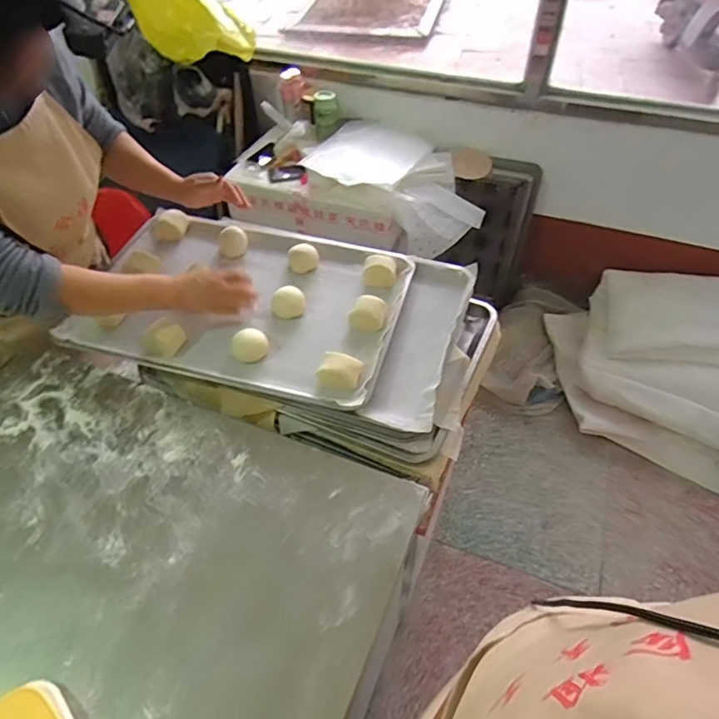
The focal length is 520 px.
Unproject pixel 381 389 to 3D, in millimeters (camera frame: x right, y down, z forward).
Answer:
(36, 50, 857)

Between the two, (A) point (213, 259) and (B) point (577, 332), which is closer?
(A) point (213, 259)

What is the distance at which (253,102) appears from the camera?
5.894 ft

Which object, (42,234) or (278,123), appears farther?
(278,123)

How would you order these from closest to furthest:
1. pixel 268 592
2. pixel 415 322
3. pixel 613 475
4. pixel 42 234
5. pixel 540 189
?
pixel 268 592, pixel 42 234, pixel 415 322, pixel 613 475, pixel 540 189

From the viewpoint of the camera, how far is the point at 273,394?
850 millimetres

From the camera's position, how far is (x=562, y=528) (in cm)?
150.5

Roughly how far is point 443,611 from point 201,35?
1.833 m

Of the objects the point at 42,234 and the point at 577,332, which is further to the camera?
the point at 577,332

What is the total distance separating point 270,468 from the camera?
79.6cm

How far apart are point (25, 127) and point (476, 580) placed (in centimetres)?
137.7

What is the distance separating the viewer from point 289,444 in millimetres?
824

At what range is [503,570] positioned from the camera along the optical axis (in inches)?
56.09

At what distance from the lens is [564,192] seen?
5.854ft

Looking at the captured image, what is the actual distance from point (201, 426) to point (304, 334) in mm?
239

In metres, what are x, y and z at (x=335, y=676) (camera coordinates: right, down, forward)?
(-0.028, 0.379, 0.628)

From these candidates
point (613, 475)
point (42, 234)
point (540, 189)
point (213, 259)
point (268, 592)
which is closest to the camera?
point (268, 592)

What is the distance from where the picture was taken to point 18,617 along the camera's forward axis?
670 mm

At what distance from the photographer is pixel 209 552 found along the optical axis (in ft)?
2.343

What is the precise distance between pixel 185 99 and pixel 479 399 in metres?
1.399

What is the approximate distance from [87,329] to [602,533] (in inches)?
55.61

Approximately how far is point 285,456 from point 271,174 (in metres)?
1.172

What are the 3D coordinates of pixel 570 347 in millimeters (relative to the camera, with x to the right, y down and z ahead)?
(755, -43, 1876)
